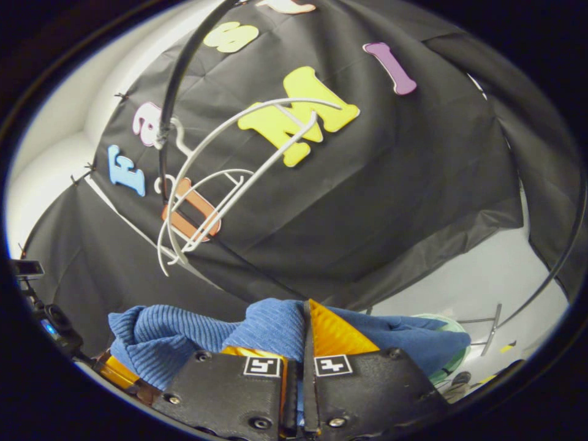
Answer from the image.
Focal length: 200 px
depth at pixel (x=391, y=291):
1079 millimeters.
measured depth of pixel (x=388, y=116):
557 millimeters.
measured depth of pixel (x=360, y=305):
1146 millimeters.
